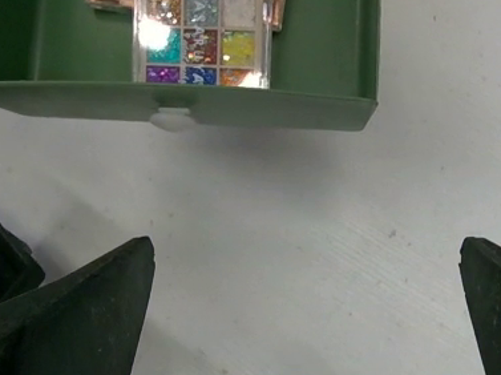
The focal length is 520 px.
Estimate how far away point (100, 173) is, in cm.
40.7
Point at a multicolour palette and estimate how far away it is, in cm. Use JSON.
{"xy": [202, 25], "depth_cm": 26.3}
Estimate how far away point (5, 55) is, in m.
0.251
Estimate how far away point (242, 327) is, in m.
0.384
